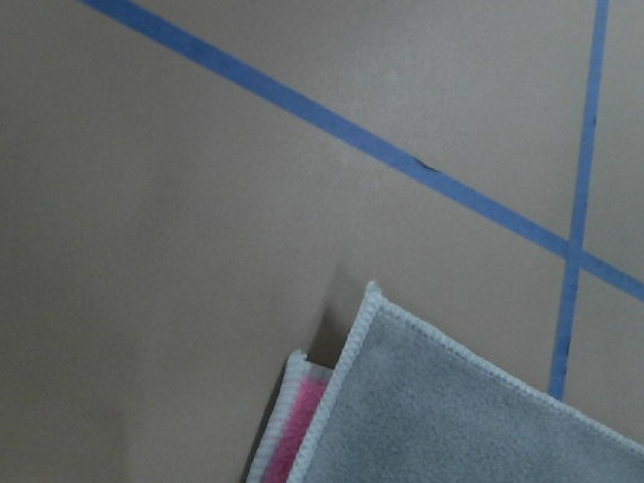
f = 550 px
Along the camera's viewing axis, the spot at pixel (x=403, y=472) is 21.0cm out.
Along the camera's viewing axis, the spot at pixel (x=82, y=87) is 18.8cm out.
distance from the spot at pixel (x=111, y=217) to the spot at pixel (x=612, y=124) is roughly 27.7cm
